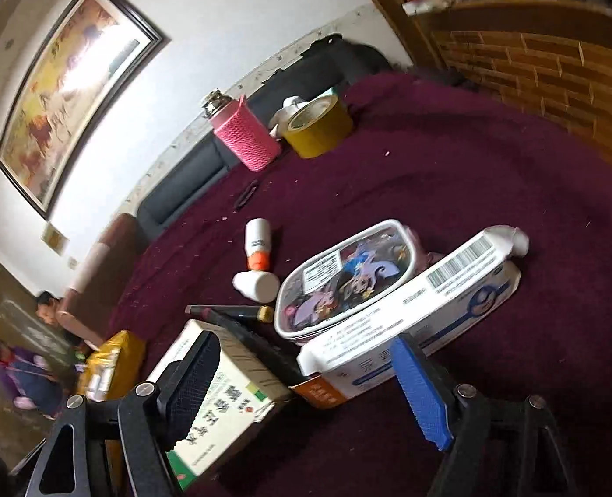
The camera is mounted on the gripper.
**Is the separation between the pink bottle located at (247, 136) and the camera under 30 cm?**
No

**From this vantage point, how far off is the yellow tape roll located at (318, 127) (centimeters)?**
35.9 cm

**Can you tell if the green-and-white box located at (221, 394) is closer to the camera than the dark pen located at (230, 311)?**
Yes

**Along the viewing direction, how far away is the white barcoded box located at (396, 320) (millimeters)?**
119 mm

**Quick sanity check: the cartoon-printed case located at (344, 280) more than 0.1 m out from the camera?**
Yes

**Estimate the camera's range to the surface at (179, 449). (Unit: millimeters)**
116 mm

